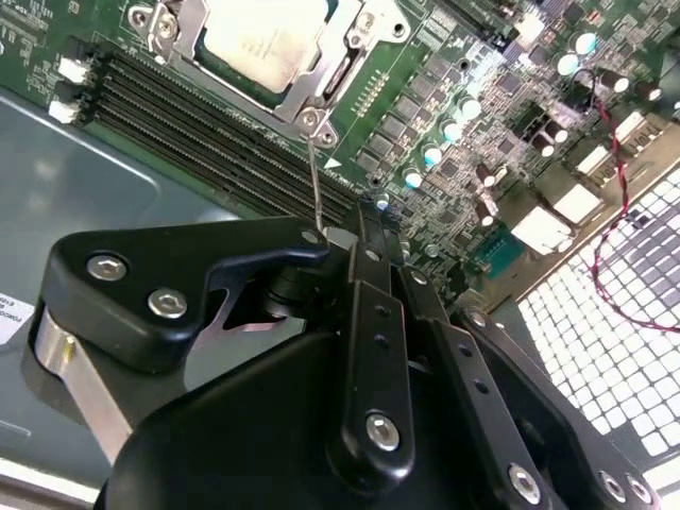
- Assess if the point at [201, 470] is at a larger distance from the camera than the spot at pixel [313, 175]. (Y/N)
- N
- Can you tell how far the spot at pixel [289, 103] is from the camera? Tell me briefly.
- It's roughly 0.187 m from the lens.
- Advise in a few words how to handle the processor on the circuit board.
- Hold it by its edges, avoiding static
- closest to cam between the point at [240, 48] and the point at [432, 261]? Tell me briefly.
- Going with the point at [240, 48].
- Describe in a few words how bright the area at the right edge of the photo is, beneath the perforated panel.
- Very bright, nearly washed out
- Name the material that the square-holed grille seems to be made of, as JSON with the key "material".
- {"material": "metal"}
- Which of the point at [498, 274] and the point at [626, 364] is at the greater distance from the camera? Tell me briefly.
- Farther: the point at [498, 274]
